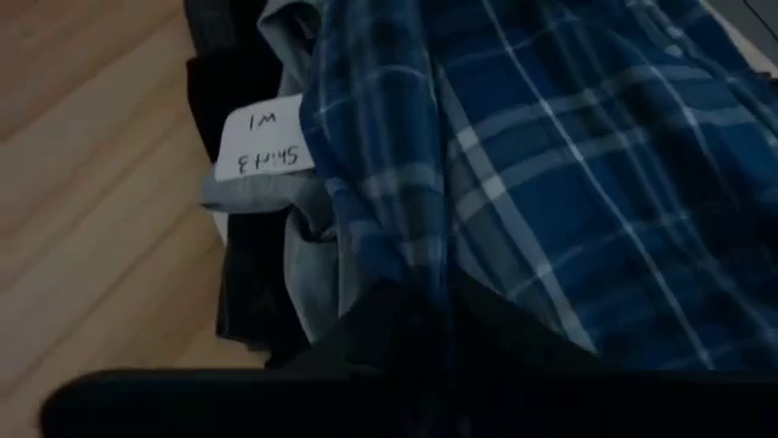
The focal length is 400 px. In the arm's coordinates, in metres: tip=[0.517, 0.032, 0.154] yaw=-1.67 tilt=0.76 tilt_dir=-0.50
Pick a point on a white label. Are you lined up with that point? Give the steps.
White label: pixel (264, 144)
Going straight down, the gripper lands at: (428, 291)
Gap right in the image ≈ -0.047 m
Gap up in the image ≈ 0.059 m
Image right, in the arm's axes = (cos(yaw), sin(yaw)) = (cos(-1.67), sin(-1.67)) = (-0.099, -0.995)
Image up, in the arm's axes = (-sin(yaw), cos(yaw)) = (0.995, -0.099)
Move = gap right × image right + gap up × image up = -0.047 × (-0.099, -0.995) + 0.059 × (0.995, -0.099) = (0.063, 0.041) m
Goal = tip + move = (0.517, 0.032) + (0.063, 0.041) = (0.580, 0.073) m
Length of the move = √(0.063² + 0.041²) = 0.075 m
Lined up (within 0.02 m)? 0.075 ≥ 0.02, so no
